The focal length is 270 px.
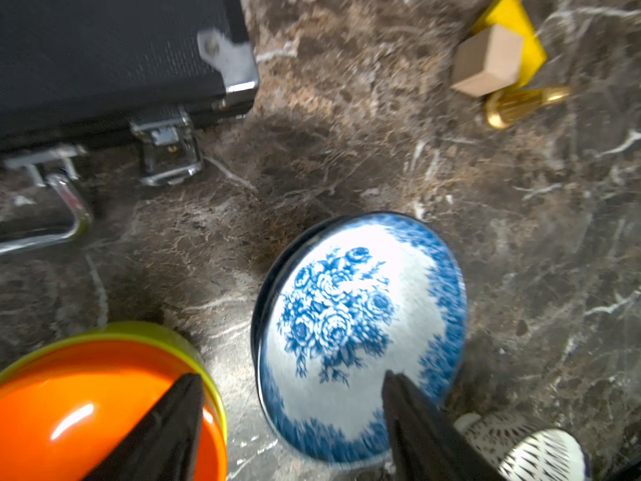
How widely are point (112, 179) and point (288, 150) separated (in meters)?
0.107

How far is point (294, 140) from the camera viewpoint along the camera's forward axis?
0.590 ft

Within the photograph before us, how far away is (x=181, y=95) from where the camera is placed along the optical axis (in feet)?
0.332

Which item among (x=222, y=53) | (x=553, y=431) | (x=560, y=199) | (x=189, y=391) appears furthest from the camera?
(x=560, y=199)

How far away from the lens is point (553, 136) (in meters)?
0.266

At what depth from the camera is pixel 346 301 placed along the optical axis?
0.168 m

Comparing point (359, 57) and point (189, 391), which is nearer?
point (189, 391)

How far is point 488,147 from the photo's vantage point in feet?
0.790

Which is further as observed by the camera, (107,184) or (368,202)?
(368,202)

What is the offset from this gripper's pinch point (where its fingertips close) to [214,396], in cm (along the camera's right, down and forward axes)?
(-4.1, 2.2, 3.0)

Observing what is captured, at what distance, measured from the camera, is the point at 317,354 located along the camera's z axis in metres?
0.162

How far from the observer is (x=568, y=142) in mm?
274

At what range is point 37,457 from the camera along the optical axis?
11.9cm

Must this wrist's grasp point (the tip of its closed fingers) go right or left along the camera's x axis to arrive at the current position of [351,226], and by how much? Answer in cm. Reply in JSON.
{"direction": "right", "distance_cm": 2.4}

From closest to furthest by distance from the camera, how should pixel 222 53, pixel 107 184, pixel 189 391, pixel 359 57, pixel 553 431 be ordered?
pixel 189 391
pixel 222 53
pixel 107 184
pixel 359 57
pixel 553 431

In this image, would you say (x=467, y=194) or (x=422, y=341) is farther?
(x=467, y=194)

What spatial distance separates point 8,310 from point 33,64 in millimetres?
132

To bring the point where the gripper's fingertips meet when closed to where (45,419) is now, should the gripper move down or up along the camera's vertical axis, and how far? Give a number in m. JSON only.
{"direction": "down", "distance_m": 0.031}

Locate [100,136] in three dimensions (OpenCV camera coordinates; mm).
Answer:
(-102, -45, 113)

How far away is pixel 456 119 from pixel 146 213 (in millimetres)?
237

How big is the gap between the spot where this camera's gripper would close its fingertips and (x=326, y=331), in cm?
7.1

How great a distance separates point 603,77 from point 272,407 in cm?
38.9

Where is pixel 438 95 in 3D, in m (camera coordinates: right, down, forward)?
(0.090, -0.105, 0.216)

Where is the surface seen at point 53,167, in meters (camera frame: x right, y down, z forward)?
(-0.129, -0.033, 0.116)

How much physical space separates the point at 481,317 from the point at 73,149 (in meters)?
0.321

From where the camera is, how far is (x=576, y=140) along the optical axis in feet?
0.910

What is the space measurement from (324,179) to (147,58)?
0.121 metres
